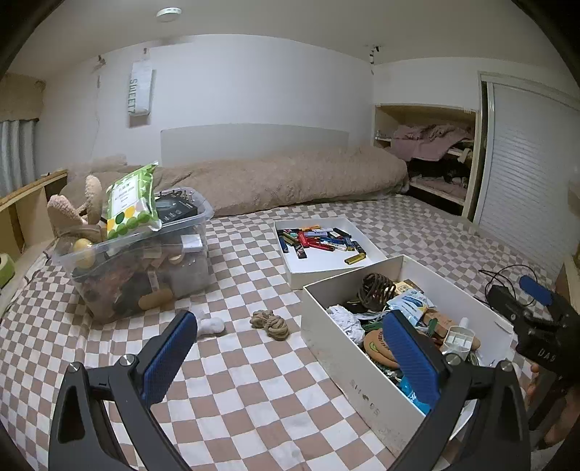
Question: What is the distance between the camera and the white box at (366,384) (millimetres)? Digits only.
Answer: 225

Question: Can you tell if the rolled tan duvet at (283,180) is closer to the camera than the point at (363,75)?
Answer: yes

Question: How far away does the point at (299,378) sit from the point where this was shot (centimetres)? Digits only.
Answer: 31.3

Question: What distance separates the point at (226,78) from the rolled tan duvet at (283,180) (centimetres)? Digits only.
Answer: 68.3

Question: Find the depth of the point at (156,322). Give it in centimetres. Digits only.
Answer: 40.1

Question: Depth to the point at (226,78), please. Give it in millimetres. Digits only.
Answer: 899

